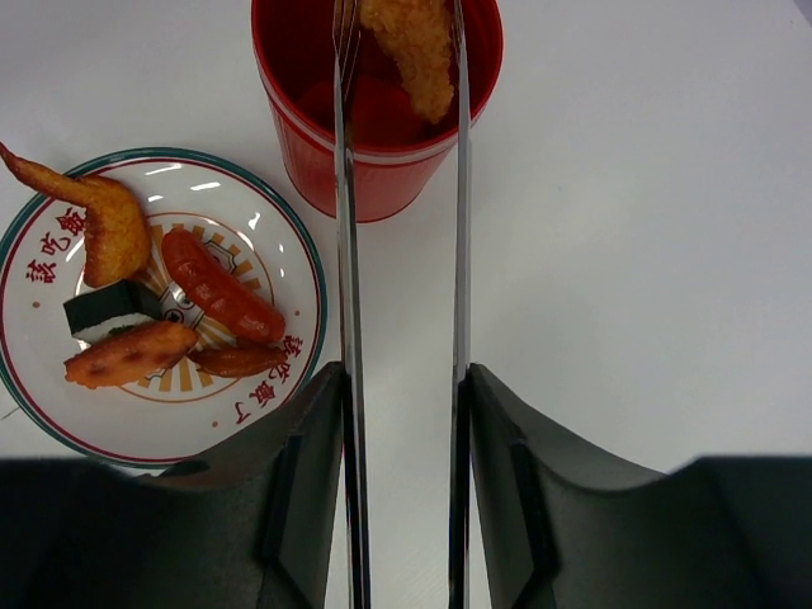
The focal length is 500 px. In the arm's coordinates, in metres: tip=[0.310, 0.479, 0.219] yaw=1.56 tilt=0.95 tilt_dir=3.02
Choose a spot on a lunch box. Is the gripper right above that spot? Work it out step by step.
Lunch box: pixel (381, 178)
Going straight down, the gripper lands at: (363, 359)
Offset right in the image ≈ 0.002 m
Offset up in the image ≈ 0.091 m
Image right, in the arm's axes = (cos(yaw), sin(yaw)) = (cos(1.56), sin(1.56)) = (0.011, 1.000)
Image up, in the arm's axes = (-sin(yaw), cos(yaw)) = (-1.000, 0.011)
Move = offset right * image right + offset up * image up = 0.002 * (0.011, 1.000) + 0.091 * (-1.000, 0.011) = (-0.091, 0.003) m
Goal = tip + move = (0.310, 0.479) + (-0.091, 0.003) = (0.219, 0.482) m
Distance to move = sqrt((-0.091)^2 + 0.003^2) = 0.091 m
Lined up (within 0.02 m)? 0.091 >= 0.02, so no
